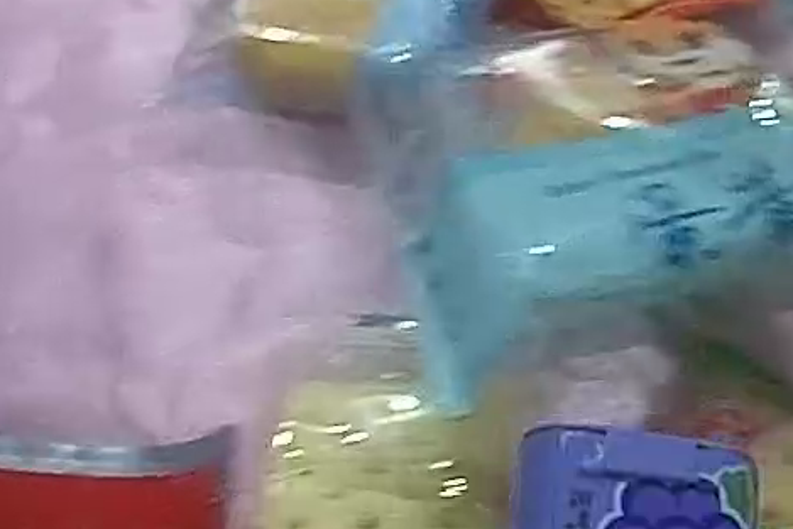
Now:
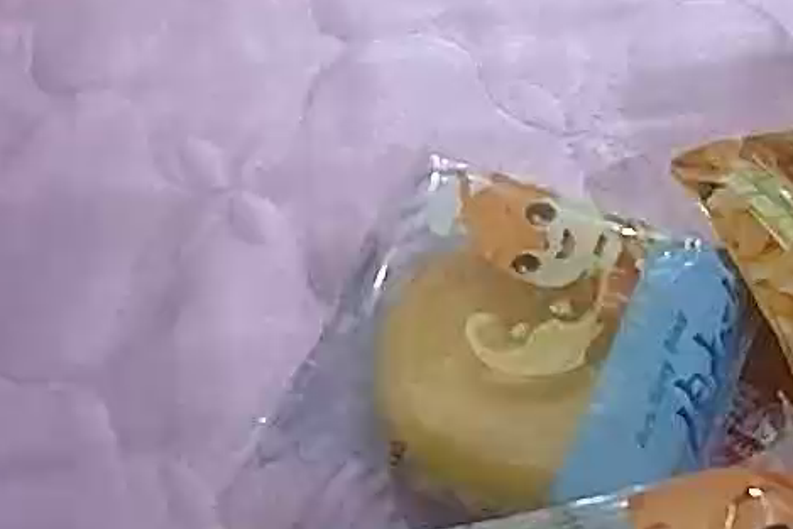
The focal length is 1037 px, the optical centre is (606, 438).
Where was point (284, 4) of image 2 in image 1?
out of view
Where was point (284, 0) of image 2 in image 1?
out of view
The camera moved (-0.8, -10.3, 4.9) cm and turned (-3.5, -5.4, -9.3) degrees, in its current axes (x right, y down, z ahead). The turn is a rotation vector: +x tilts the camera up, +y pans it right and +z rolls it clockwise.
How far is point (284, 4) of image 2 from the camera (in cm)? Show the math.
In image 1: out of view, so can't triangulate
Depth by eye ~ 21.1 cm
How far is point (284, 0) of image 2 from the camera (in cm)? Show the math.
In image 1: out of view, so can't triangulate
Depth by eye ~ 21.1 cm
